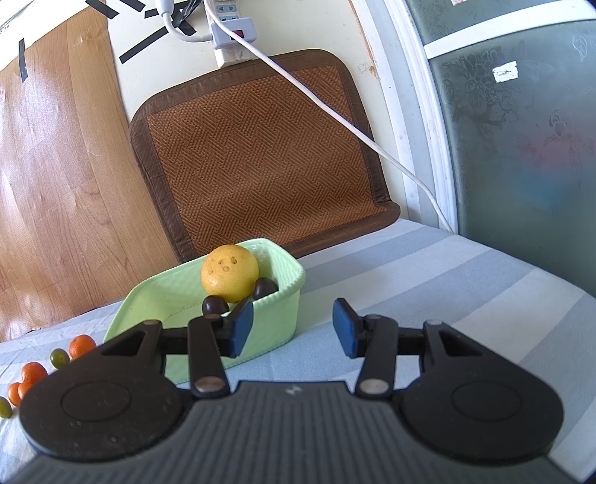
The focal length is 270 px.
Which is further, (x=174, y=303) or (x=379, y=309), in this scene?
(x=174, y=303)

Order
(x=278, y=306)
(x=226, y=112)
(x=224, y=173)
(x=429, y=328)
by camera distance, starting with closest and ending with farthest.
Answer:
1. (x=429, y=328)
2. (x=278, y=306)
3. (x=226, y=112)
4. (x=224, y=173)

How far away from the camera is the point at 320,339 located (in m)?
0.204

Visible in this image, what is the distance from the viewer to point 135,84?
1.176ft

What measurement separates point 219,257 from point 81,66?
443mm

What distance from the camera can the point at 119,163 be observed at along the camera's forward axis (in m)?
0.384

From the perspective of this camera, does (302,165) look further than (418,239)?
Yes

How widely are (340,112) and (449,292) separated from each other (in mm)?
347

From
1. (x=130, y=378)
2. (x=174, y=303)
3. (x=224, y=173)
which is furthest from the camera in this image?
(x=224, y=173)

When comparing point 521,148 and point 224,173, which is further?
point 224,173

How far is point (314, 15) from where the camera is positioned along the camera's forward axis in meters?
0.385

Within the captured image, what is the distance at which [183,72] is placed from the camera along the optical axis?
370mm

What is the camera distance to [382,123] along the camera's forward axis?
464mm

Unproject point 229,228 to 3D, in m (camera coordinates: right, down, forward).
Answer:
(-0.099, -0.017, 0.444)

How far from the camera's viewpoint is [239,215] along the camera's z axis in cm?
43.8

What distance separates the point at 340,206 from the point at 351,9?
39.8 centimetres

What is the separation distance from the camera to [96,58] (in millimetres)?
319

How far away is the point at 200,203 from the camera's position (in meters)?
0.419

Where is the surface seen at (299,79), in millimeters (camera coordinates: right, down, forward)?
(14, -256, 394)

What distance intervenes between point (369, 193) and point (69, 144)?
1.812 feet

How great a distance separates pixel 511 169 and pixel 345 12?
0.408m

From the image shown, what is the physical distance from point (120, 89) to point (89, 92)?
6.1cm

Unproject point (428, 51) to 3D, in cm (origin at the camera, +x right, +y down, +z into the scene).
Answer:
(20.6, -28.0, 30.7)
